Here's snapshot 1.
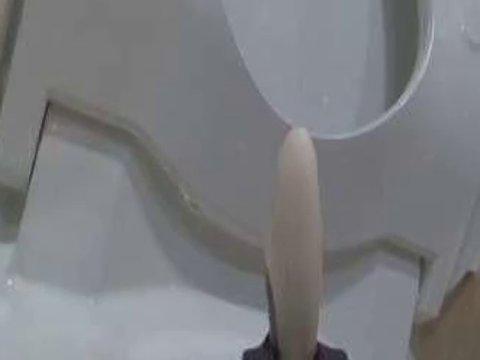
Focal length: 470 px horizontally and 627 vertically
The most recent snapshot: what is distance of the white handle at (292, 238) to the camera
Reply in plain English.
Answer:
The camera is 171 millimetres from the white handle at (292, 238).
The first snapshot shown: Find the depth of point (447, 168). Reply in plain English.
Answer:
That's 405 millimetres.
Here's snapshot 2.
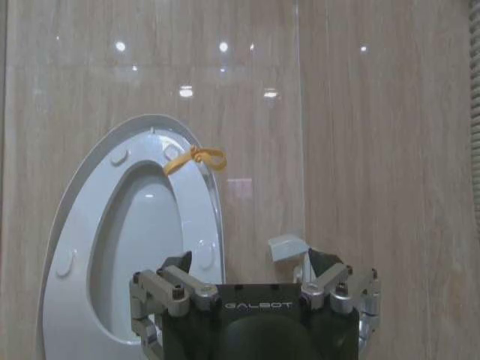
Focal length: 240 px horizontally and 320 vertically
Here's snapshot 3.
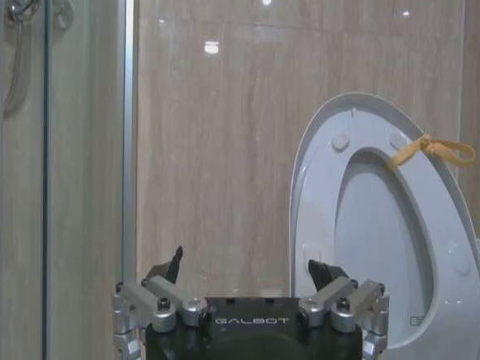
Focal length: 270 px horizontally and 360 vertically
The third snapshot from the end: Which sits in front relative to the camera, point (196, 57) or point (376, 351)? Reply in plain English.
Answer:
That would be point (196, 57).
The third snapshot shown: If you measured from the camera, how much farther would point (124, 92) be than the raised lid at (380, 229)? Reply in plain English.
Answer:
Around 141 millimetres deeper.
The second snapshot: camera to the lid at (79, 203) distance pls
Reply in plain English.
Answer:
That's 583 millimetres.
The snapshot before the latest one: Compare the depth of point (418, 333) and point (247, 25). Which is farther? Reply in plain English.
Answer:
That would be point (247, 25).
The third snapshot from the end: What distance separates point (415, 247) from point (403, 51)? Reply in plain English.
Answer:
The distance is about 133 millimetres.
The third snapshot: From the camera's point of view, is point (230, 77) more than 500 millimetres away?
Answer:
Yes.
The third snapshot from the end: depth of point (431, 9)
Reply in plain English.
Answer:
The camera is 408 millimetres from point (431, 9).
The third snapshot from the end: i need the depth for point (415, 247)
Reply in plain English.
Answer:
Roughly 409 millimetres from the viewpoint.
